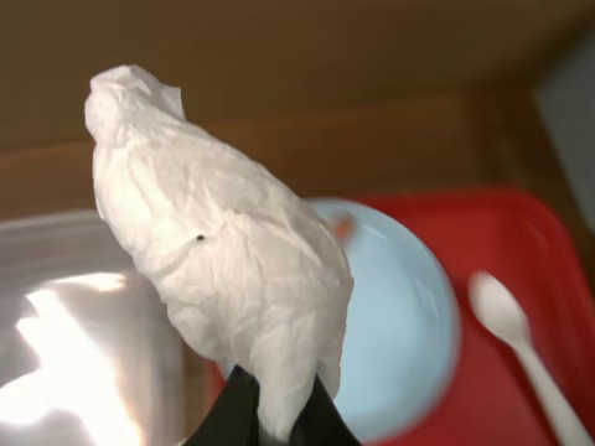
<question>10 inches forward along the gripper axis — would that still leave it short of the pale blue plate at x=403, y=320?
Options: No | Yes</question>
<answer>No</answer>
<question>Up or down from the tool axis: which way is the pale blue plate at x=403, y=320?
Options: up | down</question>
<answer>down</answer>
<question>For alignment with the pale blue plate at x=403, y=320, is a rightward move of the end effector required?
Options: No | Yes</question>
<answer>Yes</answer>
